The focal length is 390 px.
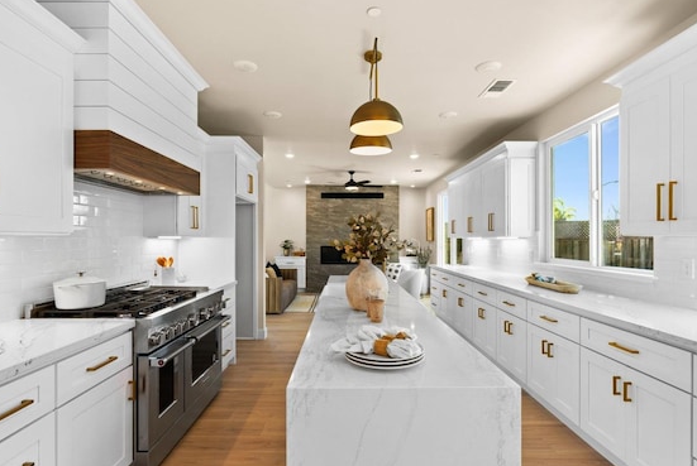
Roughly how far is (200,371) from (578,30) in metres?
3.51

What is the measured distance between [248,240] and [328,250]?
513 cm

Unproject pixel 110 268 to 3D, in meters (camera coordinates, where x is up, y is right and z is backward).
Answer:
(-0.27, -1.80, -2.95)

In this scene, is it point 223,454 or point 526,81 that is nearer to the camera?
point 223,454

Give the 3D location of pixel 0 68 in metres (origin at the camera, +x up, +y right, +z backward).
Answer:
(0.67, -1.43, -1.60)

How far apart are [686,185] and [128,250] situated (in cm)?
376

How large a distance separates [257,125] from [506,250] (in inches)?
139

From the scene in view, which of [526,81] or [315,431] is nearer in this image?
[315,431]

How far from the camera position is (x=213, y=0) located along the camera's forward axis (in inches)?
88.8

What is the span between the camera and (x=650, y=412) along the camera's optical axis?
1976mm

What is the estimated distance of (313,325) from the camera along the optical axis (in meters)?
2.08

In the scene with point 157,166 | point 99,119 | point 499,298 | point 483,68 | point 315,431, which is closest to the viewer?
point 315,431

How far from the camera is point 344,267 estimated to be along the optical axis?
9881 mm

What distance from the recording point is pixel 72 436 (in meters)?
1.68

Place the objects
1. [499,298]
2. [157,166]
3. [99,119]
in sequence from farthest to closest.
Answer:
1. [499,298]
2. [157,166]
3. [99,119]

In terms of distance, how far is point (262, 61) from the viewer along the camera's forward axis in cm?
302

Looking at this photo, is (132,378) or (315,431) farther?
(132,378)

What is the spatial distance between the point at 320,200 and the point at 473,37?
7.71m

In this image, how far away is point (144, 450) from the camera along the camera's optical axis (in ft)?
7.14

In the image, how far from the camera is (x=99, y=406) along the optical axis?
6.11 feet

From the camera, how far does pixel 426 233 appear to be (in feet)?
32.4

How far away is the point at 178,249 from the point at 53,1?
2472mm

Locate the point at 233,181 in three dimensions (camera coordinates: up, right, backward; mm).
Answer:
(552, -1228, -4182)
